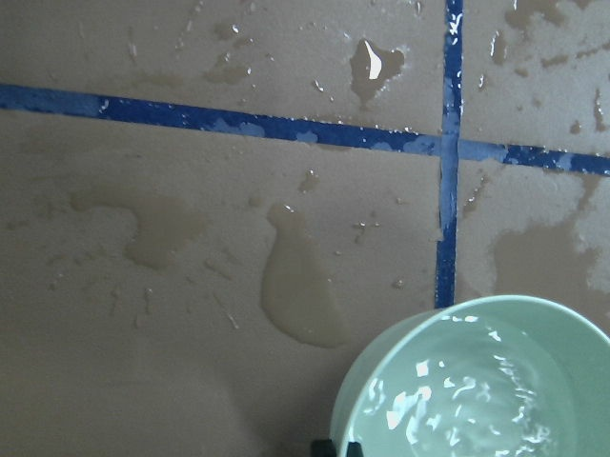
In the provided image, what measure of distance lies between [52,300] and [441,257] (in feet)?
0.562

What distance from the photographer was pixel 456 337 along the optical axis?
0.198 meters

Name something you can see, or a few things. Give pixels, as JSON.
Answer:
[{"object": "water", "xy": [467, 410]}]

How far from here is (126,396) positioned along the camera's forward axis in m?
0.180

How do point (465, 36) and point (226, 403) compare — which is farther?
point (465, 36)

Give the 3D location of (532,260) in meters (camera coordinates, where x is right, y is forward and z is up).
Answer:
(0.116, 0.227, -0.015)

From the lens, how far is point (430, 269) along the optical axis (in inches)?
8.40

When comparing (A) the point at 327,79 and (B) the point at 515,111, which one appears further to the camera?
(B) the point at 515,111

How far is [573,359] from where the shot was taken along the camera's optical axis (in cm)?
19.4

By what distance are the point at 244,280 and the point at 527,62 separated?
7.22 inches

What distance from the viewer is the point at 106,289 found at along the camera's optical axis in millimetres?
180

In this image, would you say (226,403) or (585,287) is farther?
(585,287)

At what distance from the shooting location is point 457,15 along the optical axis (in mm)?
221

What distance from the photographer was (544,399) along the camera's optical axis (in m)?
0.204

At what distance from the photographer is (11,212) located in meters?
0.173

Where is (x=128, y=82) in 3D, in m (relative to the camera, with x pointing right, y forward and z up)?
(-0.074, 0.184, 0.062)

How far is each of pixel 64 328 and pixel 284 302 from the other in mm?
89

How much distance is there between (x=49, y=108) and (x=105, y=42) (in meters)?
0.035
